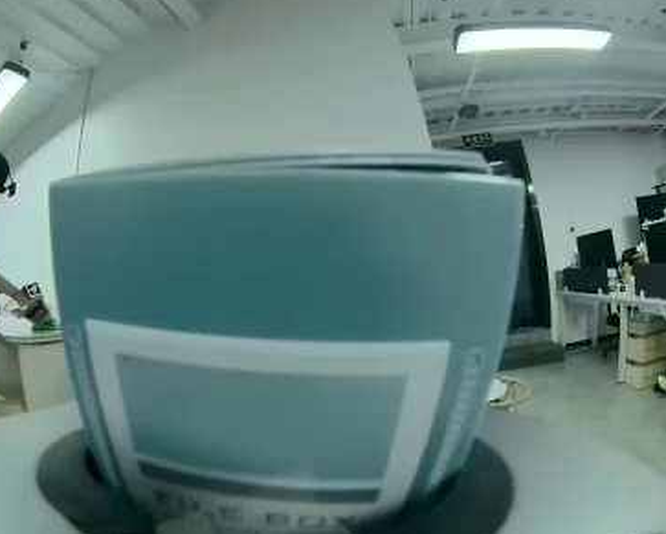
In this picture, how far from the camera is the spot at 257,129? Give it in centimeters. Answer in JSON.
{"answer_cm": 100.4}

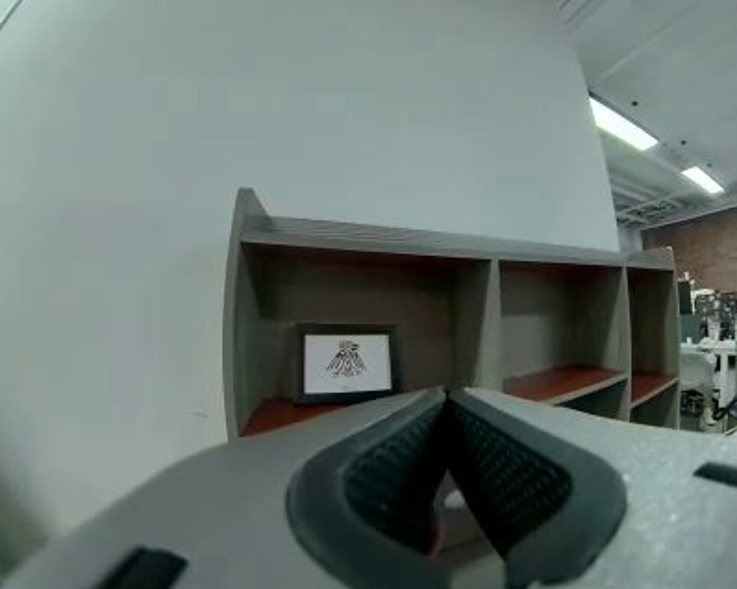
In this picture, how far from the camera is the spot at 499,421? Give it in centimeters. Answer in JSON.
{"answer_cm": 8.1}

